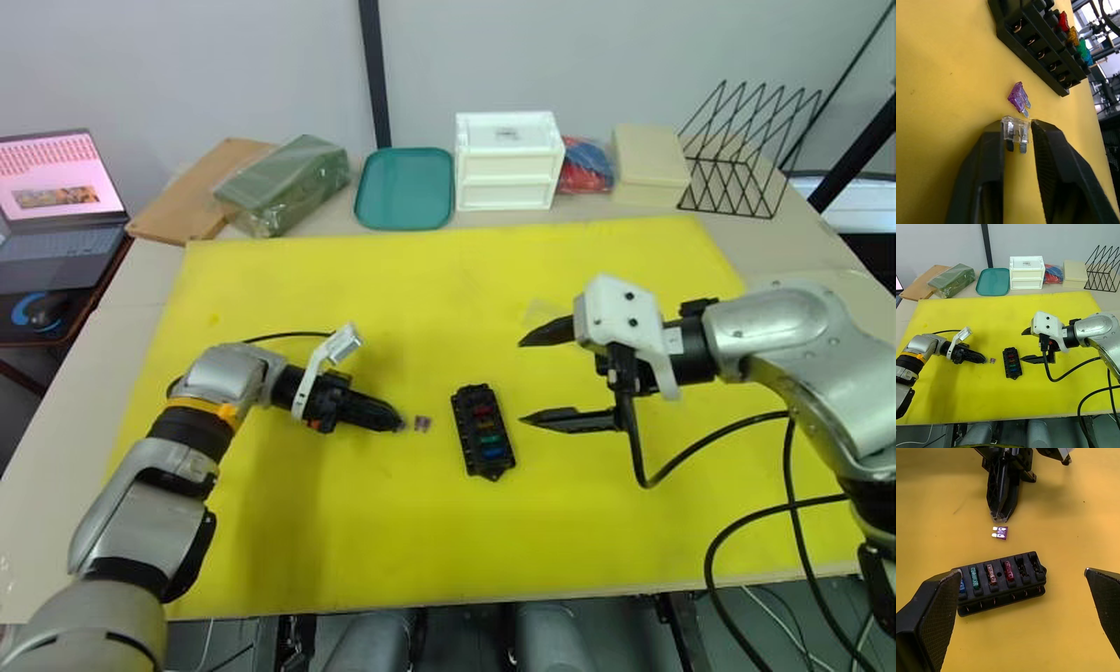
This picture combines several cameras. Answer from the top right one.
quick q: the purple fuse at (1018, 97) under 20 cm from the cam?
A) No B) Yes
=> B)
Could you estimate how far pixel (975, 63) is from the camera?
A) 21.7 cm B) 14.4 cm C) 32.6 cm D) 9.6 cm
=> D)
Give me the range from the camera to pixel (928, 121).
A) 1.7 cm B) 3.4 cm C) 6.6 cm
=> C)
Can you tell if pixel (900, 55) is more than 20 cm away from the camera?
A) Yes B) No
=> B)
